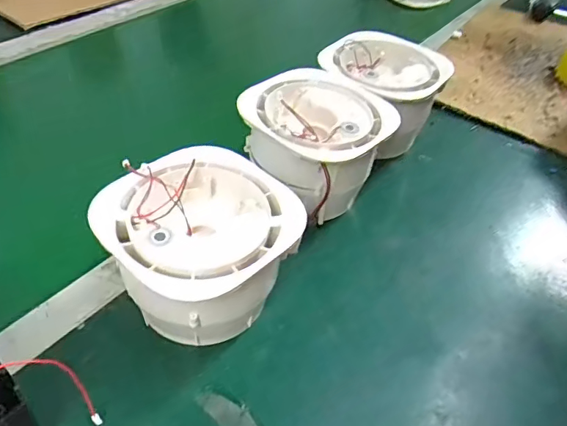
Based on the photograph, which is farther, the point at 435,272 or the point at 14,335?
the point at 435,272

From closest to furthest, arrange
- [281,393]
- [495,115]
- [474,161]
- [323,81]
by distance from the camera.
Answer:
1. [281,393]
2. [323,81]
3. [474,161]
4. [495,115]

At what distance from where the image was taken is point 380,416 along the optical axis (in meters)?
0.365

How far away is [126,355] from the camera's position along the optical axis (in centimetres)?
38.6

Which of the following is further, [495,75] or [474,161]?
[495,75]

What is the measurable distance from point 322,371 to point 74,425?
0.185m

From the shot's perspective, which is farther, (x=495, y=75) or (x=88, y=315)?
(x=495, y=75)

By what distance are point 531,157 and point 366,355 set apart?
0.372 metres

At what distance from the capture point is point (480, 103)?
75.8cm

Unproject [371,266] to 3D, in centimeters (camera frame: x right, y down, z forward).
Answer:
(8.5, 5.2, 47.2)

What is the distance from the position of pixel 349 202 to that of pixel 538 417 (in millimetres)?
253

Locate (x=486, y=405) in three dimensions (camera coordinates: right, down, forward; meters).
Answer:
(0.157, 0.148, 0.376)

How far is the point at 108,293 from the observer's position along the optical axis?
42.0 centimetres

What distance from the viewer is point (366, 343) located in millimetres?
410

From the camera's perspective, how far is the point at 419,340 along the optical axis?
41.2 centimetres

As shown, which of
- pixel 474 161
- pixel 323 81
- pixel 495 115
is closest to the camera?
pixel 323 81

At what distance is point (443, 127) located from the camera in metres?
0.677

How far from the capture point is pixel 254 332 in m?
0.411

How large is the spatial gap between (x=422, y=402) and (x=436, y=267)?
0.146 m

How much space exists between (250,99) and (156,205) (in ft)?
0.536

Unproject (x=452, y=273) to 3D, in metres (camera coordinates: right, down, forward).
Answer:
(0.165, 0.059, 0.476)

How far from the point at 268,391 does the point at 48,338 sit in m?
0.180

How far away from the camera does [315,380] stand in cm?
38.3
